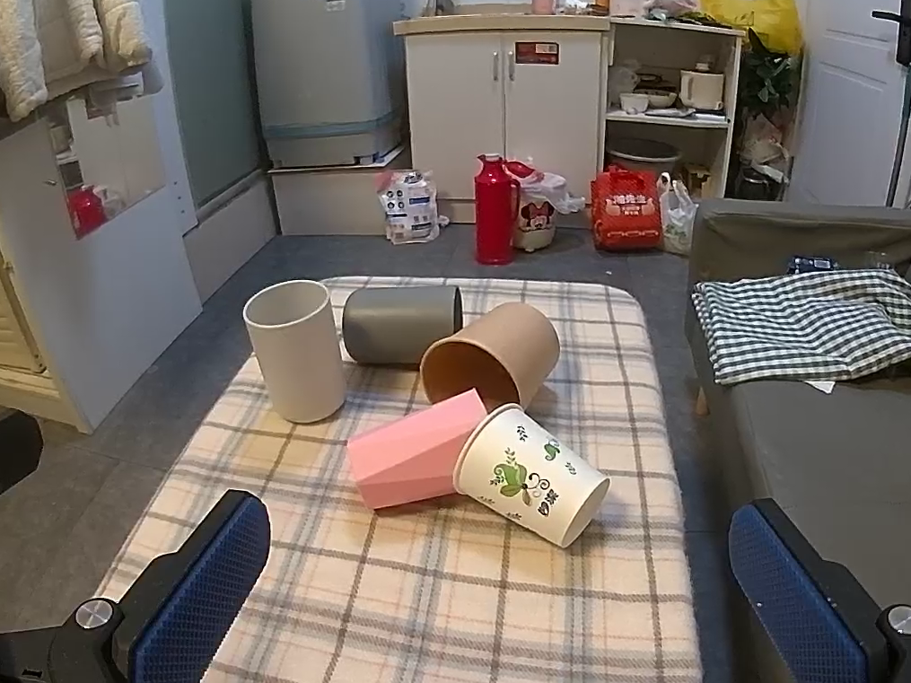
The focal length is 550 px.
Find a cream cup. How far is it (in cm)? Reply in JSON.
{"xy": [297, 351], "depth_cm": 40.4}
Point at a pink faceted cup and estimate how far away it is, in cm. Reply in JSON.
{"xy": [414, 463], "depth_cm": 35.1}
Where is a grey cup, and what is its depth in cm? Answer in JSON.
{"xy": [402, 324], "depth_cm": 47.7}
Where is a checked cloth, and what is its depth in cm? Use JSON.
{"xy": [827, 324], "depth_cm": 85.0}
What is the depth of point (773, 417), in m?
0.729
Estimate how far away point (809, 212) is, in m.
1.020
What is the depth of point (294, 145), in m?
1.923
